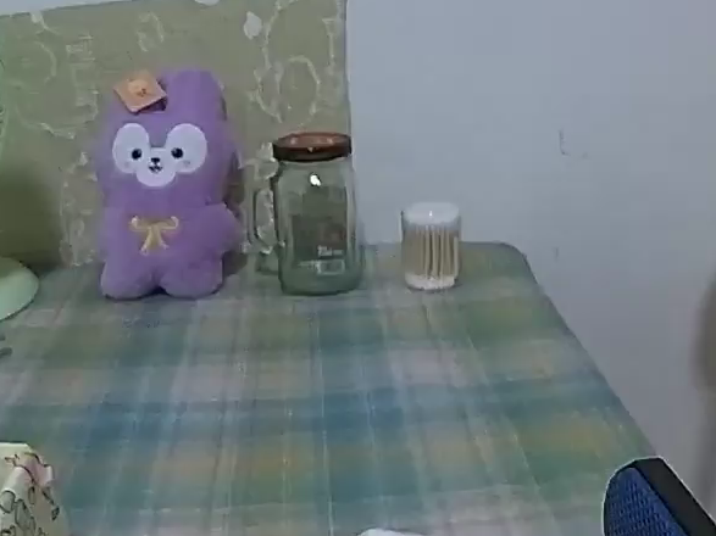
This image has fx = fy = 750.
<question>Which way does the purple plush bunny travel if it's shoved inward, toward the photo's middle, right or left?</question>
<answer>right</answer>
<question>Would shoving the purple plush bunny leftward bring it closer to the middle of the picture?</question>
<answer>no</answer>
